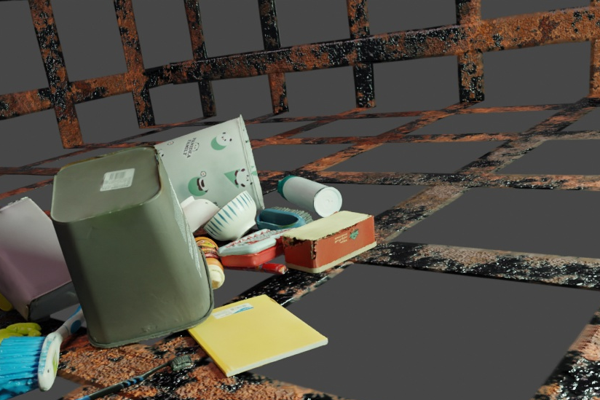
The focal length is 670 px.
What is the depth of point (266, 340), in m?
0.93
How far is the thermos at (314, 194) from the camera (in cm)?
152.5
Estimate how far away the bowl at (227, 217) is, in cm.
135.8
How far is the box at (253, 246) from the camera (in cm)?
120.2
